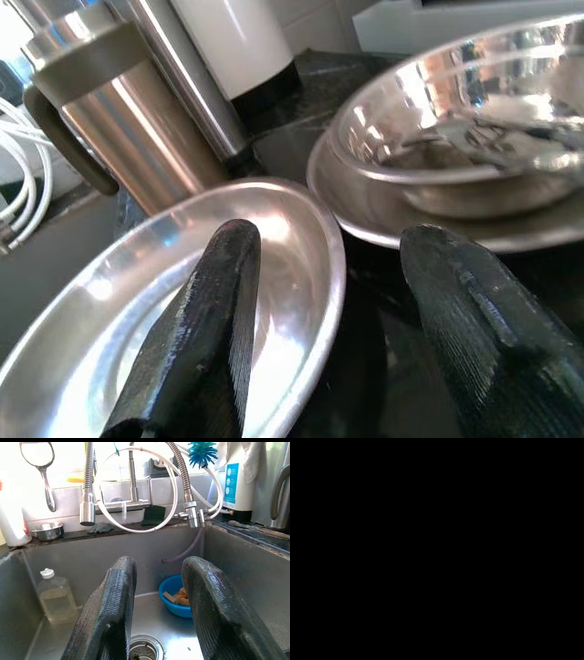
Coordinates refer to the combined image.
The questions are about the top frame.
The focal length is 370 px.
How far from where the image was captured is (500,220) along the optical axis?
0.159m

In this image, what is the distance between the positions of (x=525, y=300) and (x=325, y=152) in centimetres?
18.1

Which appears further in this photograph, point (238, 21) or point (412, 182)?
point (238, 21)

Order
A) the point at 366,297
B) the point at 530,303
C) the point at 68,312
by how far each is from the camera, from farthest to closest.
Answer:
the point at 68,312 → the point at 366,297 → the point at 530,303

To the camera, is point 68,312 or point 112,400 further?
point 68,312

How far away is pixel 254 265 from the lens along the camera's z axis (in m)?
0.084

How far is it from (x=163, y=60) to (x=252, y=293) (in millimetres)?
284

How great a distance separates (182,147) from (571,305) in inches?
10.04

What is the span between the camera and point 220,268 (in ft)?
0.233

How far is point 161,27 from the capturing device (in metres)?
0.292

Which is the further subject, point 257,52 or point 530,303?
point 257,52

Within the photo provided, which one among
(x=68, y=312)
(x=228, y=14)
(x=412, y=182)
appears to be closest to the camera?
(x=412, y=182)

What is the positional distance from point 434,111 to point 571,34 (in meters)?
0.070

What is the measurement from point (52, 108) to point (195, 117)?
0.114 meters

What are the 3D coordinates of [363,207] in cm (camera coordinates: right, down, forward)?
(3.9, -0.3, 19.5)

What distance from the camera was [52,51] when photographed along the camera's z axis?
0.236 meters

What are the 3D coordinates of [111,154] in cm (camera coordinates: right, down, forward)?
(-13.9, -4.5, 27.8)

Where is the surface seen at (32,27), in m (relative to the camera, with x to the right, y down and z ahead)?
(-0.203, -0.145, 0.283)

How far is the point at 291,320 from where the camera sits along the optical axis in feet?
0.561

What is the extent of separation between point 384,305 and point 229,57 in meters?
0.363

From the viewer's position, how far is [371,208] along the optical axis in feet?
0.636

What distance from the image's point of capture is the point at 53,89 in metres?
0.249

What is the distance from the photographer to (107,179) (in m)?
0.335
